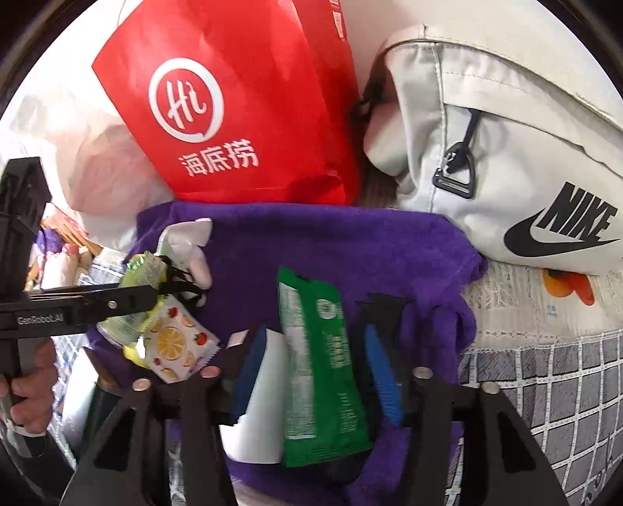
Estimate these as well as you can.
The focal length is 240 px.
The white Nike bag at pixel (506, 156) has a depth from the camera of 0.107 metres.
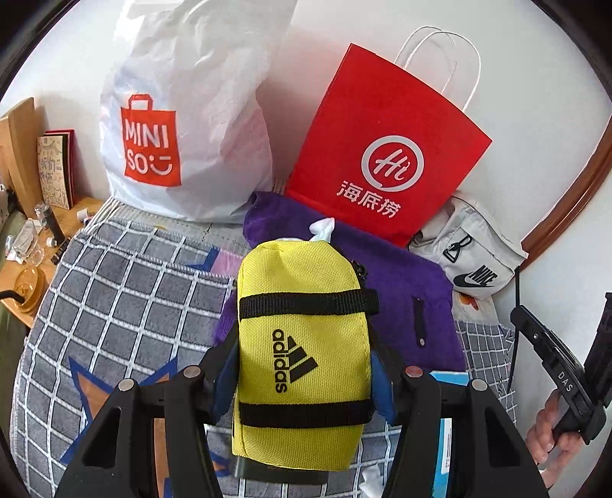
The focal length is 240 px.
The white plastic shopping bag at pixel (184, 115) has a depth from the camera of 0.151 metres.
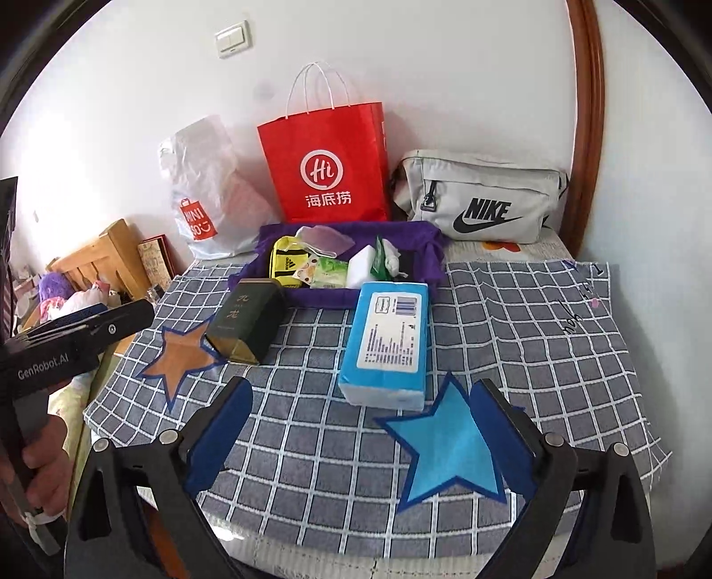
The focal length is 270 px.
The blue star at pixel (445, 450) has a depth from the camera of 0.252 metres.
